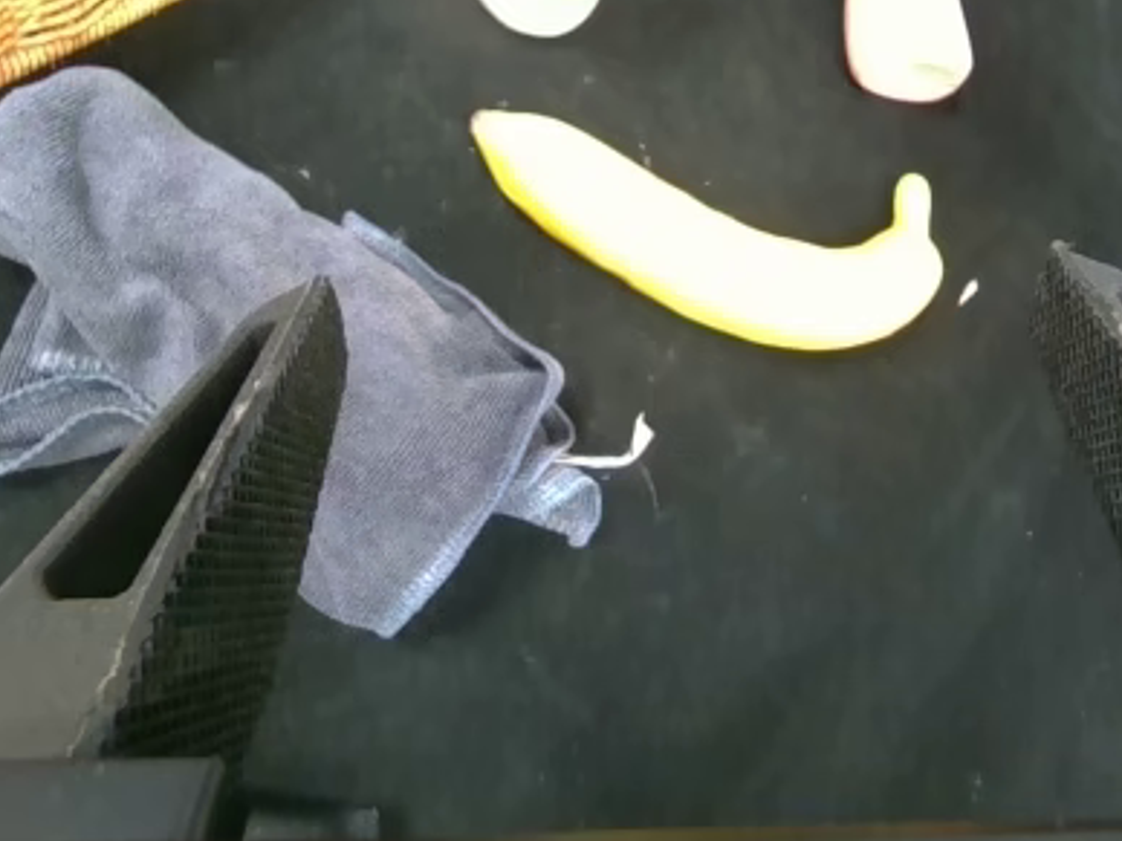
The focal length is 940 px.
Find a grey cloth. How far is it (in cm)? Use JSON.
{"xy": [157, 232], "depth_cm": 24.2}
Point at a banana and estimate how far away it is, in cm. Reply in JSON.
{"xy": [793, 296], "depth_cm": 31.6}
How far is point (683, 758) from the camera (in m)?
0.272
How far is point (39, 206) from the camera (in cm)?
23.1
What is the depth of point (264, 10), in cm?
32.6
